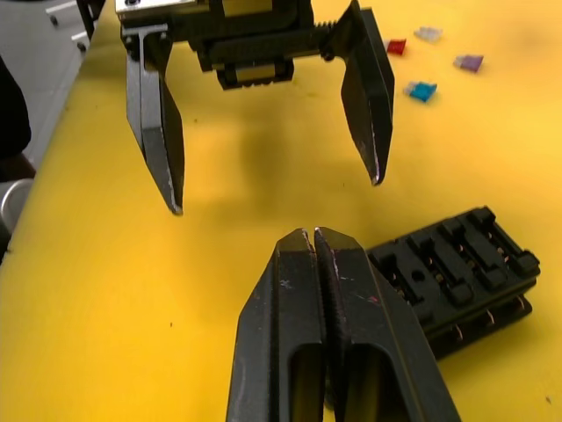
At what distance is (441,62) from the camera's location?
254 millimetres

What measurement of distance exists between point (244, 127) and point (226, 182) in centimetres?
4.5

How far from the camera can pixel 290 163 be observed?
0.192m

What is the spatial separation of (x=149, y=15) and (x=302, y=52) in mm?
65

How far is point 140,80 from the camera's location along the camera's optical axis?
130 millimetres

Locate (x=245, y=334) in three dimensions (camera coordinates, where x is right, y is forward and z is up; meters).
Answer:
(-0.006, 0.063, -0.023)

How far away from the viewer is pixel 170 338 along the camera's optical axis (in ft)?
0.441

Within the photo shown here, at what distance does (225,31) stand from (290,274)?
112mm

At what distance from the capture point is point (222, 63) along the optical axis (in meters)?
0.153

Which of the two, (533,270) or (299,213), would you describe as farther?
(299,213)

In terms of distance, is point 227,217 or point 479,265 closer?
point 479,265

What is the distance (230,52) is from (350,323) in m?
0.126

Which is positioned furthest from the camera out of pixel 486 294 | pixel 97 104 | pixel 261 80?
pixel 97 104

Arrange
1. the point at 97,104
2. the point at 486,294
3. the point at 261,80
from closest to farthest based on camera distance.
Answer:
the point at 486,294 → the point at 261,80 → the point at 97,104

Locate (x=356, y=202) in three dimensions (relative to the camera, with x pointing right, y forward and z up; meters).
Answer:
(0.038, 0.174, 0.003)

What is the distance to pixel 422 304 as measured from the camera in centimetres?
12.0

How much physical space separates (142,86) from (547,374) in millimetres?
183

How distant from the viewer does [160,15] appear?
133mm

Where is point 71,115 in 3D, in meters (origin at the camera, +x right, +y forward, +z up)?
(-0.140, 0.230, 0.063)

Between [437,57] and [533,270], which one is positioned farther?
[437,57]

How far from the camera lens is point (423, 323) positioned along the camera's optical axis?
4.66 inches

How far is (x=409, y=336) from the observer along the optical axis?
0.062 metres

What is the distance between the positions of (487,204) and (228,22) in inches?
5.80
